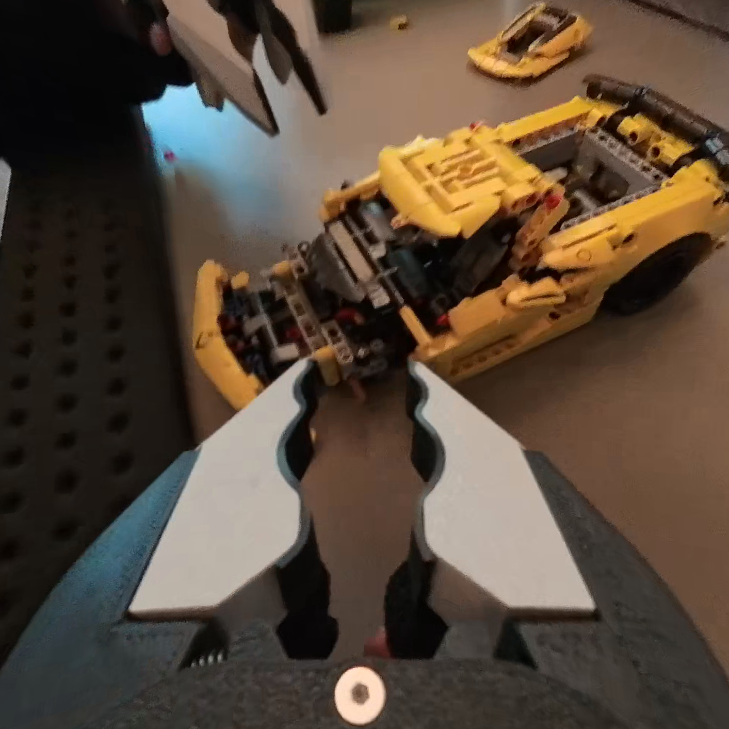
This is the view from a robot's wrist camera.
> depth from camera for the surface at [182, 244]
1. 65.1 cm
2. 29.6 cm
2
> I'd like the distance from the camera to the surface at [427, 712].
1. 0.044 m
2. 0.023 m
1
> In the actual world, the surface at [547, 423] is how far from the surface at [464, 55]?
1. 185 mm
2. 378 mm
2
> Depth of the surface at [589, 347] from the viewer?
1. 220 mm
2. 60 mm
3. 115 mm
1
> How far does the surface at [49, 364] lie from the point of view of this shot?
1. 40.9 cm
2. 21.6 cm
2
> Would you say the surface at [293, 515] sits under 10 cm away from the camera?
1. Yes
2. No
1
